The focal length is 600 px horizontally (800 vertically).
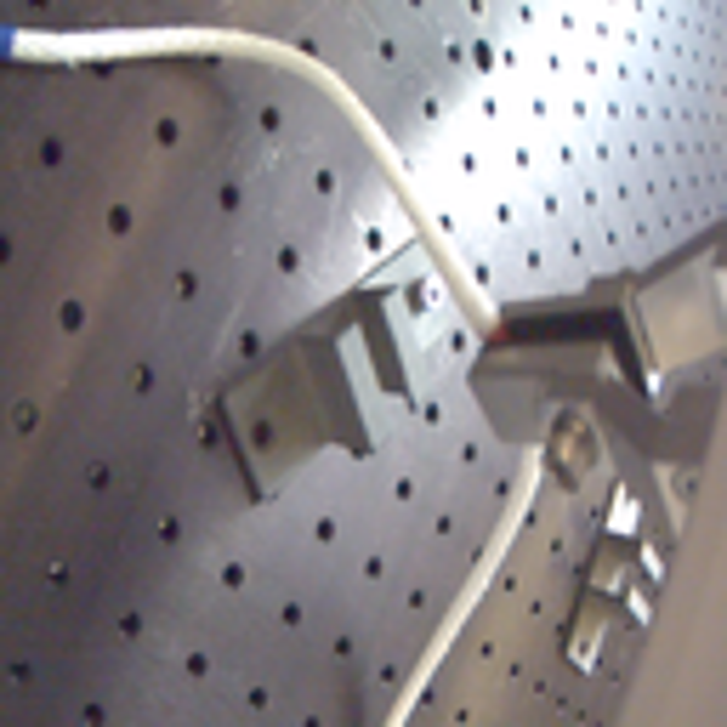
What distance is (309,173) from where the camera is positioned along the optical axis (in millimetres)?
194

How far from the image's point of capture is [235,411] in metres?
0.178

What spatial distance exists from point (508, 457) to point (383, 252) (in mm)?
92

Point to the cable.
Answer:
(360, 116)

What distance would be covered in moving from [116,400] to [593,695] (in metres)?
0.285

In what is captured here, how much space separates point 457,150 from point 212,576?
0.152 meters

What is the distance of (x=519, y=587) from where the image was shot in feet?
0.867

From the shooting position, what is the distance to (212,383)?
17.7cm

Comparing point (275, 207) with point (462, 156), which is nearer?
point (275, 207)

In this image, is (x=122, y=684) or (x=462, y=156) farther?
(x=462, y=156)

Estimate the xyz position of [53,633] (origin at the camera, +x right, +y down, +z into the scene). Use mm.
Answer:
(-91, 57, 149)

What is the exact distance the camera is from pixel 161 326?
0.548ft

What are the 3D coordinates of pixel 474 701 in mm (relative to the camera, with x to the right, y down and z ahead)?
(47, 113, 250)

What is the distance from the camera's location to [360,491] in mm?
210

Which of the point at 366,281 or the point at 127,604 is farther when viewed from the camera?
the point at 366,281

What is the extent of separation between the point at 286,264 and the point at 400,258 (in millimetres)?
41

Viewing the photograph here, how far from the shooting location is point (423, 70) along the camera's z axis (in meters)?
0.221

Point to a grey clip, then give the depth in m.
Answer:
(326, 383), 0.184 m

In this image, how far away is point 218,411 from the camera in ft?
0.586
